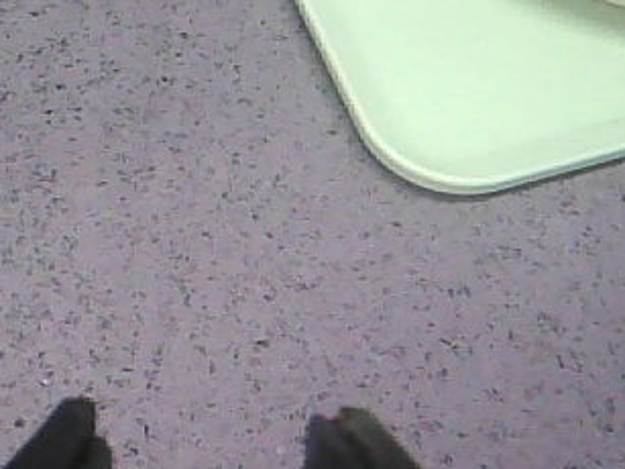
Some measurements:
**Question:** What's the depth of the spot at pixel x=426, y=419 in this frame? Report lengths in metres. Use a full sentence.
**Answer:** The camera is separated from the spot at pixel x=426, y=419 by 0.287 metres.

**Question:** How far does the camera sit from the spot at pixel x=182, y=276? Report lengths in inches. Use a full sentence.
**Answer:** The distance between the lens and the spot at pixel x=182, y=276 is 11.8 inches.

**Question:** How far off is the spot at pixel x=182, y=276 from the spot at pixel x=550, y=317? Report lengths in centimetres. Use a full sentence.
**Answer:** From the spot at pixel x=550, y=317 to the spot at pixel x=182, y=276 it is 11.2 centimetres.

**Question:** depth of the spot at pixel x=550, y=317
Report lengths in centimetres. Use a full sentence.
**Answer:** From the viewpoint of this photo, the spot at pixel x=550, y=317 is 31.0 centimetres away.

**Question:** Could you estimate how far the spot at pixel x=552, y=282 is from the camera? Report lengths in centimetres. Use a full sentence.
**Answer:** The z-distance from the camera to the spot at pixel x=552, y=282 is 31.6 centimetres.

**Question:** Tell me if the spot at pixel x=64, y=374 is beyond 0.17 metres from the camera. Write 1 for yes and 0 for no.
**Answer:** 1

